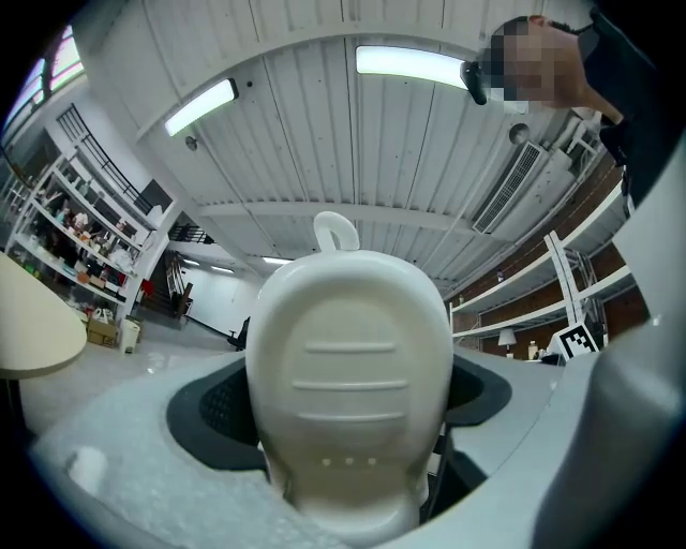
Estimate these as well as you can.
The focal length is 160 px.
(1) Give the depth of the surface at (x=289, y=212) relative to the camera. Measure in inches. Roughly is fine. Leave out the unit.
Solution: 88
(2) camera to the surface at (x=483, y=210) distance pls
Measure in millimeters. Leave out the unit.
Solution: 1496
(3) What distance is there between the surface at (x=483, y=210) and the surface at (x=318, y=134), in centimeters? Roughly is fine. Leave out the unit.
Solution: 203
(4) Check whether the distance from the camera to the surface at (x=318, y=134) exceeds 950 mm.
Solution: Yes
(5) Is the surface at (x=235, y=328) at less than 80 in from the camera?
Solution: No
